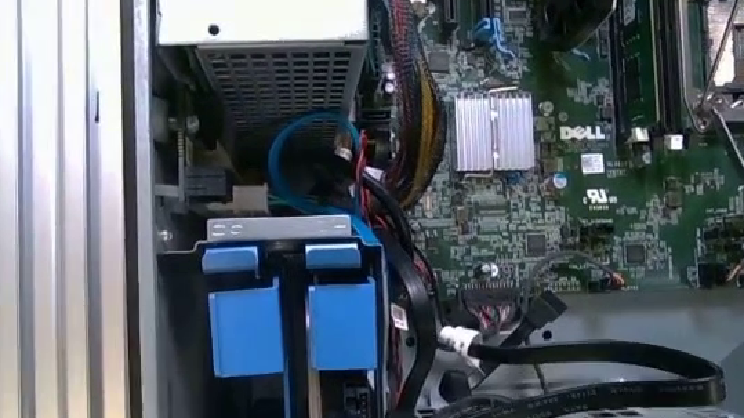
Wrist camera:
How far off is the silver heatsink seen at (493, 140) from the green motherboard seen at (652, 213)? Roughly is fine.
~10cm.
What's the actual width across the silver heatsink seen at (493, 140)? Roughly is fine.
~4cm.
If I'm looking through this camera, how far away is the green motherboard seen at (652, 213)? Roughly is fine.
~31cm.
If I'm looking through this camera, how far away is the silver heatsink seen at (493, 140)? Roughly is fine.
~30cm.
